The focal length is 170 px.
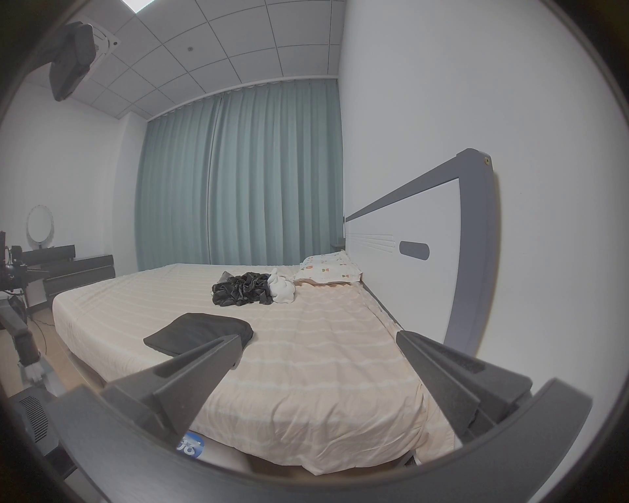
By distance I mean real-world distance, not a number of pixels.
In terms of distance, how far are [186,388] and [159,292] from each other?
115.5cm

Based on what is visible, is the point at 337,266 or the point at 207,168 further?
the point at 207,168

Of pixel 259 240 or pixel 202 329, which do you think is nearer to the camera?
pixel 202 329

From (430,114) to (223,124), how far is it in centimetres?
255.8

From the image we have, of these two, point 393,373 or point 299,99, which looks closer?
point 393,373

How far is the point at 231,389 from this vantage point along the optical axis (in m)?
0.279

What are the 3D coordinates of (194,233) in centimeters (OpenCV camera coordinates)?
(-158.3, -23.7, 195.0)

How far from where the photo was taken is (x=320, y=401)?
0.864ft

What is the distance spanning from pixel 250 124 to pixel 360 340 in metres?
2.523

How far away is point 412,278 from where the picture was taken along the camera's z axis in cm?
41.6

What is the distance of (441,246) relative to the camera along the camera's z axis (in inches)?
11.73

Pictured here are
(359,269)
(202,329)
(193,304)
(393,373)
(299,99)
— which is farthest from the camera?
(299,99)

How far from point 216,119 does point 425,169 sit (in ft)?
8.975

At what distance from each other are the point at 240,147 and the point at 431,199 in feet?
7.439

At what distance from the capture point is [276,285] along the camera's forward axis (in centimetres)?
77.8

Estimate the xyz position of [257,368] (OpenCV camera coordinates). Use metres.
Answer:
(-0.138, 0.279, 0.347)

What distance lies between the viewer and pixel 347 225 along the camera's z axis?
58.83 inches

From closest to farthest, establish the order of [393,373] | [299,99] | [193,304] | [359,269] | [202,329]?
[393,373]
[202,329]
[193,304]
[359,269]
[299,99]

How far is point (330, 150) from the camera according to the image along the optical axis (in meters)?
1.840

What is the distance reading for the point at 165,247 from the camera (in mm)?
1973

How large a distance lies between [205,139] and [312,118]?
1.472 m

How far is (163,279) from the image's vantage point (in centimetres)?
103.8

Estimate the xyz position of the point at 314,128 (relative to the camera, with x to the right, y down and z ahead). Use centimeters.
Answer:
(0.8, -151.4, 180.5)
